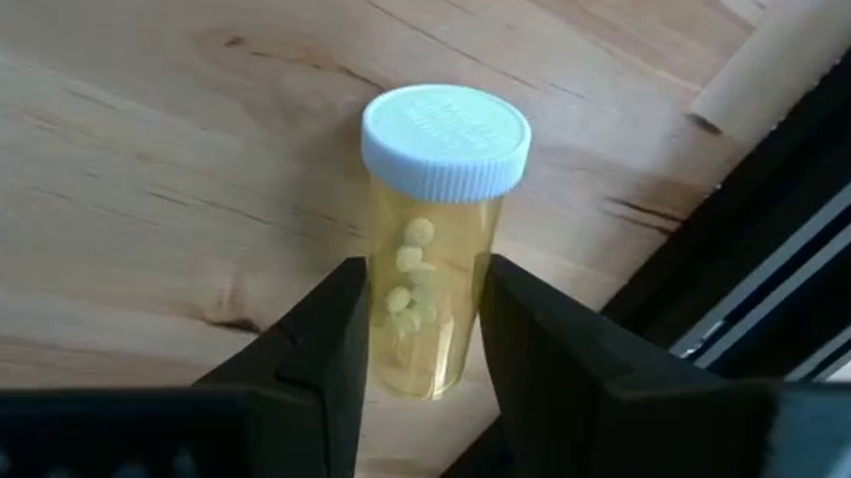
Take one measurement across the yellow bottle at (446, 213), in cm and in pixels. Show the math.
True size ≈ 6.1 cm
Endpoints: (446, 85), (446, 389)
Apparent size = 389 - 85 = 304 px
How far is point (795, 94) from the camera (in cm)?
12.1
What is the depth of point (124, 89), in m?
0.084
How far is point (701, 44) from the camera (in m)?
0.107
